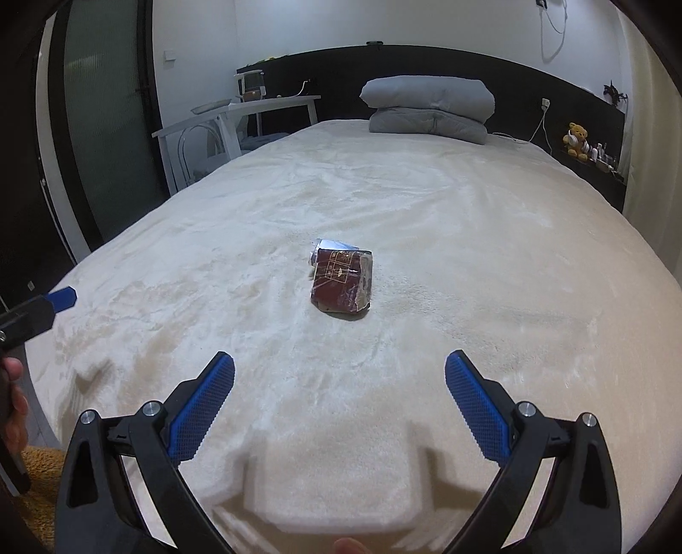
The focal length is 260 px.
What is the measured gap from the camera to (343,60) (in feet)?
4.260

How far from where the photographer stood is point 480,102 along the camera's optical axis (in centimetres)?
90.8

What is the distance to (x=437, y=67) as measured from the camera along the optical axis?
1148mm

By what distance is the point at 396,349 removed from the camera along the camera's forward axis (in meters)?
0.206

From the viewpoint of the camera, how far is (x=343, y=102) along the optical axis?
1.506m

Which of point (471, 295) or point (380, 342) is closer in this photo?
point (380, 342)

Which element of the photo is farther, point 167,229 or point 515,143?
point 515,143

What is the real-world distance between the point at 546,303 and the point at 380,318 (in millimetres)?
191

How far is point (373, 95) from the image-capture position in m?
1.079

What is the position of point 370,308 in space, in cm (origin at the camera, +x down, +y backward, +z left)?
(2.4, -24.7, -3.1)

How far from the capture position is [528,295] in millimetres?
233

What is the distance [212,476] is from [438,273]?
0.283 meters

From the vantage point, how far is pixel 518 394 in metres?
0.157

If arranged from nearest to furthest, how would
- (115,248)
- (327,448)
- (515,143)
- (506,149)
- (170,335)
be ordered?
(327,448), (170,335), (115,248), (506,149), (515,143)

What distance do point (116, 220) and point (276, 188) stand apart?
120.6 cm

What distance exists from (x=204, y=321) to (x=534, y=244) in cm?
44.5

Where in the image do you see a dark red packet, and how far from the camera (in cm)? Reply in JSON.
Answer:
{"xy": [341, 281], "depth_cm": 23.6}

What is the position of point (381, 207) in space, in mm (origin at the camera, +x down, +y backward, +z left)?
(-117, -393, -68)
